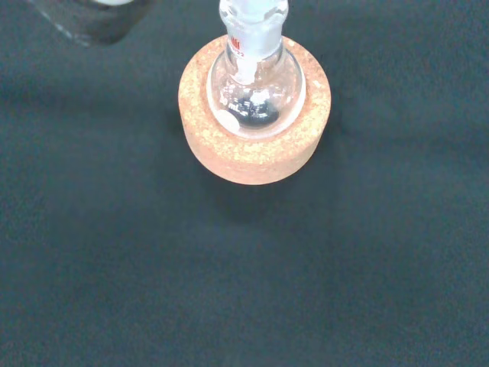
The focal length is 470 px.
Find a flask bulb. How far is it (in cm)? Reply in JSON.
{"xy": [256, 88], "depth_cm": 21.8}
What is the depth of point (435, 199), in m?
0.253
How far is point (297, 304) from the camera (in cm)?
23.2
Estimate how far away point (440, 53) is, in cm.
28.4
